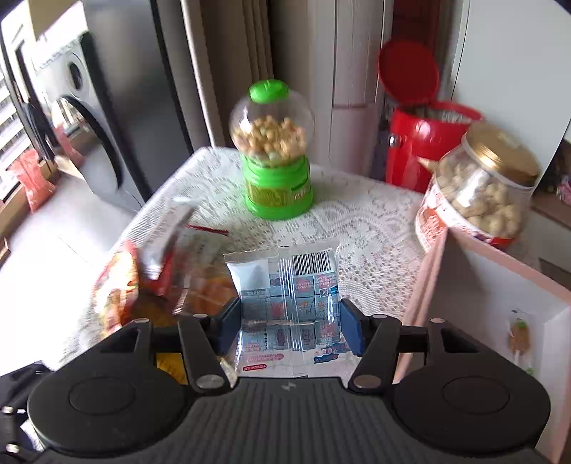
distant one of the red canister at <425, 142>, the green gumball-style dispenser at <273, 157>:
The red canister.
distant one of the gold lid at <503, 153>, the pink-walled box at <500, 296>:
The pink-walled box.
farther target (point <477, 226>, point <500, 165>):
Point <477, 226>.
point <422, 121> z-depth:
0.48 m.
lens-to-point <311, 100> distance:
0.67 m.
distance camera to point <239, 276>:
0.14 m.
